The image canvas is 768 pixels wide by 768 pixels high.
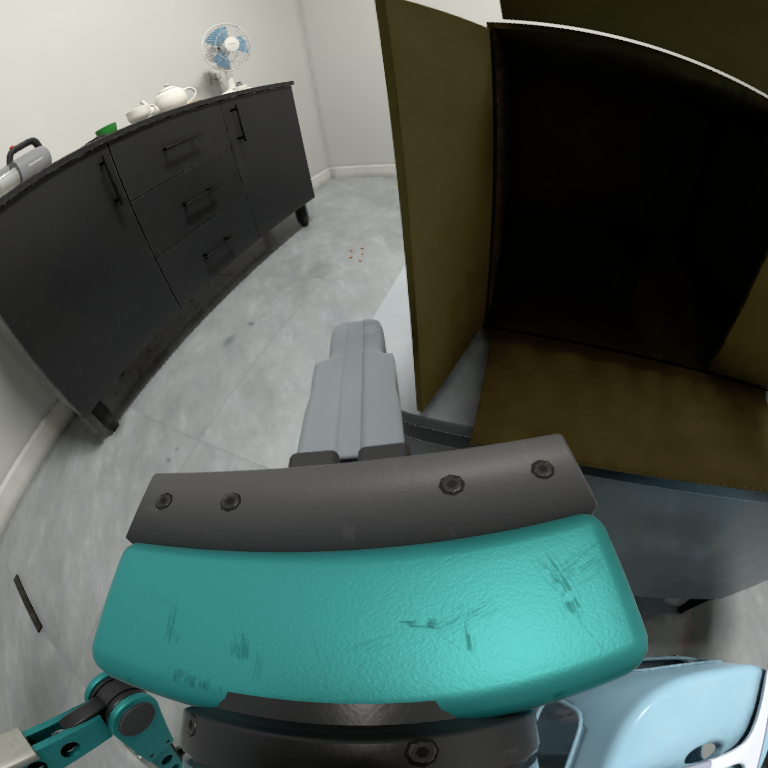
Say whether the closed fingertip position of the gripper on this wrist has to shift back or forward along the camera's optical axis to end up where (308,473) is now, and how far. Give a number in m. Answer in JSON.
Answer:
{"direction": "back", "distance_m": 0.085}

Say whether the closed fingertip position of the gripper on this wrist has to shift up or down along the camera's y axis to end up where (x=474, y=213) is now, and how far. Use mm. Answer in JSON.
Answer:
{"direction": "up", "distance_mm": 69}

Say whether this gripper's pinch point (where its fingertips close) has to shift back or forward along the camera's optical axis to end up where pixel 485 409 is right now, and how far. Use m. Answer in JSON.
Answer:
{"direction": "forward", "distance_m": 0.042}

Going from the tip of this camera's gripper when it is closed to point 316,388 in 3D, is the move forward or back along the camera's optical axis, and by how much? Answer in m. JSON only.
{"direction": "back", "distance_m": 0.045}

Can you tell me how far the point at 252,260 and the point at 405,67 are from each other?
1733 millimetres

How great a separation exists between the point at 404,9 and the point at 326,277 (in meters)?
1.362

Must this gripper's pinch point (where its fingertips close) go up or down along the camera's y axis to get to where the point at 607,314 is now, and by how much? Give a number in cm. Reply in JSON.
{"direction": "up", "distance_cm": 4.1}

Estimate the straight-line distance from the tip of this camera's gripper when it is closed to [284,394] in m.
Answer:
0.857

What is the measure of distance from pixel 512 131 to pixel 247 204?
1263 millimetres

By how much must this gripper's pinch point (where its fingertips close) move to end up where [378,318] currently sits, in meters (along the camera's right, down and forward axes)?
(0.005, -0.035, 0.114)

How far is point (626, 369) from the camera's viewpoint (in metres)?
0.200

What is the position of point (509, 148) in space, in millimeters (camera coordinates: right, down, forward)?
(154, -290, 345)

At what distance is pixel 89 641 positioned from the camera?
485 mm

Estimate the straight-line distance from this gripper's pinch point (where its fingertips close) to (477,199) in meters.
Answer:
0.095

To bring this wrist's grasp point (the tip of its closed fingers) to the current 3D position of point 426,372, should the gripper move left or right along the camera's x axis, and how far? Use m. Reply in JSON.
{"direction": "right", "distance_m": 0.031}

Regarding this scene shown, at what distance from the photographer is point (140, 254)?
869 millimetres

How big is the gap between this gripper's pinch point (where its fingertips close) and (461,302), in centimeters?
6.7

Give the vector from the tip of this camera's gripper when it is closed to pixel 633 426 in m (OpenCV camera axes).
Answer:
(0.158, 0.041, 0.019)

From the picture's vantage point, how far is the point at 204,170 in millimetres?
996

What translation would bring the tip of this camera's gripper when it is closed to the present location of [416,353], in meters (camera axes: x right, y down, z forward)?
(0.025, 0.001, 0.009)
